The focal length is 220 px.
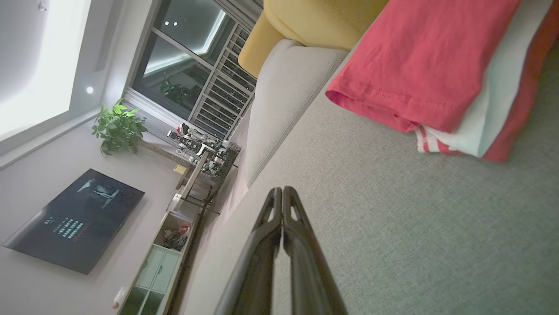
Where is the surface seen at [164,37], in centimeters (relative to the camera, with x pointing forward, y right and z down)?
(345.0, -188.4, -224.0)

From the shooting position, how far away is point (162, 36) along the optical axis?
3442 millimetres

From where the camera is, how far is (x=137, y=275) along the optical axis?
202.2 centimetres

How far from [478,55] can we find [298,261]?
0.543ft

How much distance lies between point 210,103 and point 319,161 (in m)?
4.23

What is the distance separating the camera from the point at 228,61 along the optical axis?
3.68 m

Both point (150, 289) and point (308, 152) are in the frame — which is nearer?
point (308, 152)

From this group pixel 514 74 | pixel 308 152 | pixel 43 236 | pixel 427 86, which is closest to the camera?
pixel 514 74

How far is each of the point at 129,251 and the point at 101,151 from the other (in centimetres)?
160.4

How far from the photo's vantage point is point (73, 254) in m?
2.03

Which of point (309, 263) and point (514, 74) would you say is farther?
point (514, 74)

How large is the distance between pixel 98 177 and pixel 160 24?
8.424 ft

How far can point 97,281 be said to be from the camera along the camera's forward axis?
2.06 metres

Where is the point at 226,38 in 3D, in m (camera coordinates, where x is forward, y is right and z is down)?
(3.494, -0.880, -2.240)

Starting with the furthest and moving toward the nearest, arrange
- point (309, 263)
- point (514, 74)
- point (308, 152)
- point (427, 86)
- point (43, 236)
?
point (43, 236), point (308, 152), point (427, 86), point (514, 74), point (309, 263)

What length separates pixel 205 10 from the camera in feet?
10.76

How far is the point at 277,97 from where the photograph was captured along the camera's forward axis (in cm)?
85.5

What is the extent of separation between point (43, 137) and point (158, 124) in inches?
63.61

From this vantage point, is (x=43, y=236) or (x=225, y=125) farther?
(x=225, y=125)

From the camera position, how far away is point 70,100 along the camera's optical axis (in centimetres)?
289.2

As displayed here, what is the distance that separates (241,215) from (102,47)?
3950mm

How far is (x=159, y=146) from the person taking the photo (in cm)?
369.0

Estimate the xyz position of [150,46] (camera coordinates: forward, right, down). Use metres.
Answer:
(3.516, -2.157, -2.147)
